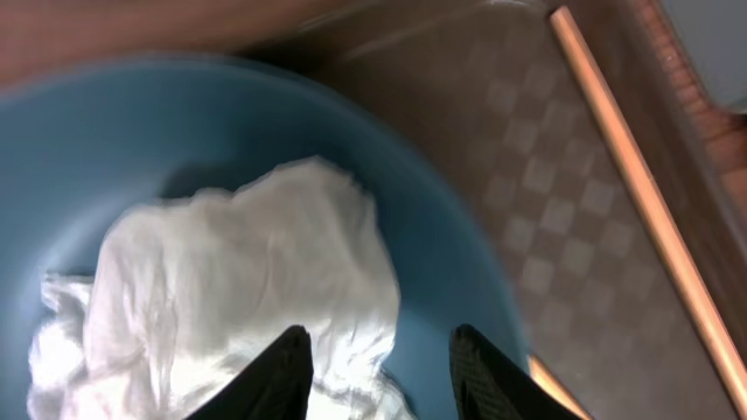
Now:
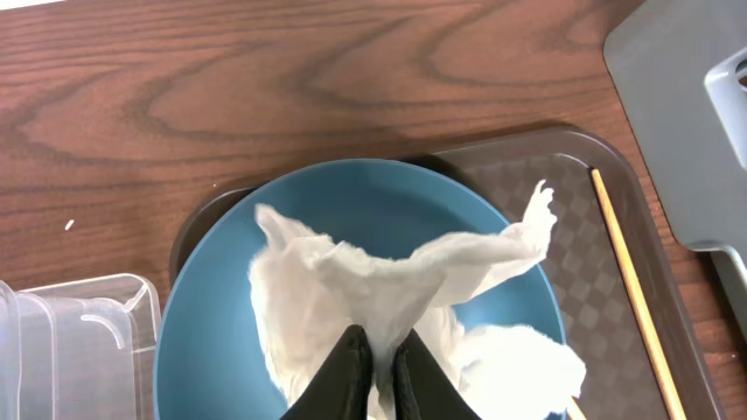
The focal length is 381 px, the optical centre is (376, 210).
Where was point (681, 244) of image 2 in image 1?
[718, 107]
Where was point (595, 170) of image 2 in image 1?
[559, 11]
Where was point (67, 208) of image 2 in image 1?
out of view
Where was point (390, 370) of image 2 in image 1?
on the gripper
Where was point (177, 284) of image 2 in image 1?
out of view
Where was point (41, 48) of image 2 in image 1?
out of view
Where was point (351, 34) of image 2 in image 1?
out of view
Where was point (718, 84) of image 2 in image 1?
out of view
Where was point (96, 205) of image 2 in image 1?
out of view
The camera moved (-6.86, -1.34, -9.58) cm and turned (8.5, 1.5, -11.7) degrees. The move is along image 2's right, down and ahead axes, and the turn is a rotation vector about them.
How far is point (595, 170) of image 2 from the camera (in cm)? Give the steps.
In image 1: (559, 11)
Lens distortion: small
Without the rotation = (559, 11) rotated by (-8.5, -1.5, 11.7) degrees = (566, 116)
Disparity in y = 116 - 170 = -54 px
Pixels from centre = 116 - 210 = -94 px
Depth = (focal length * move down - pixels from centre * move ahead) / disparity = (381 * (-1.34) - (-94) * (-9.58)) / (-54) = (-510.54 - 900.52) / (-54) = -1411.06 / (-54) = 26.1 cm
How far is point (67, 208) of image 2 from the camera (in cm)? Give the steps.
In image 1: out of view, so can't triangulate
Estimated depth ~ 24.6 cm
